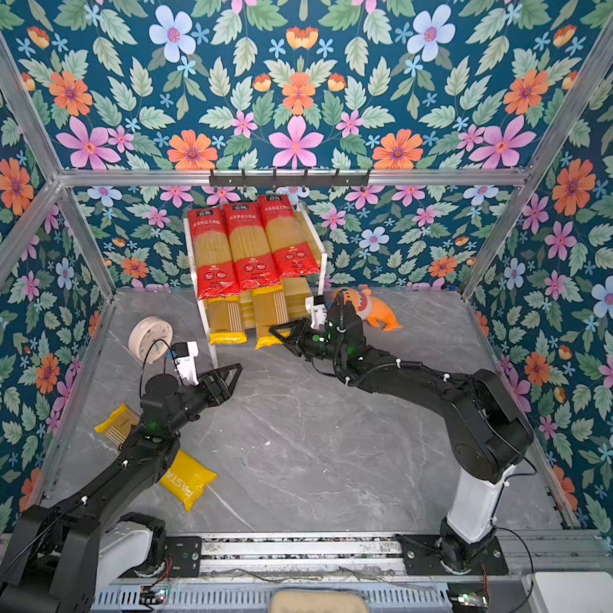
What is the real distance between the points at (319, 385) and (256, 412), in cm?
18.3
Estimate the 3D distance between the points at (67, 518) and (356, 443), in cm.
65.5
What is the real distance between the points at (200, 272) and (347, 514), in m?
0.608
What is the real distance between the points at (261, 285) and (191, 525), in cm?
53.4
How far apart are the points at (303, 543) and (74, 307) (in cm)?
87.4
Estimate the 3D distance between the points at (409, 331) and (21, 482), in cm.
108.8
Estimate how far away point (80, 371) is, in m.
1.102
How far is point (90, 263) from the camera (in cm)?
115.7
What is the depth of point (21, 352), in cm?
86.2
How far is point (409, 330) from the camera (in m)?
1.135
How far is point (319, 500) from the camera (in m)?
0.831
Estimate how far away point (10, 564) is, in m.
0.420
